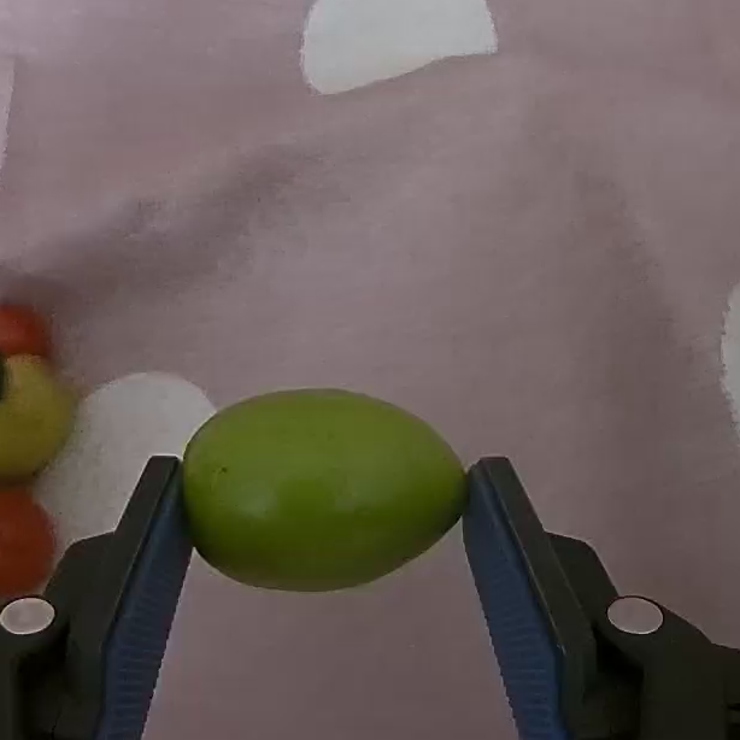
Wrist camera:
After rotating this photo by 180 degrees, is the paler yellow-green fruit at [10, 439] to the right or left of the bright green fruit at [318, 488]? Right
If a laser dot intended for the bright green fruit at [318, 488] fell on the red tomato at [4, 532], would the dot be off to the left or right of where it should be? Left
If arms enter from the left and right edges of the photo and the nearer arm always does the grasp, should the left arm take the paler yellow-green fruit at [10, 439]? Yes
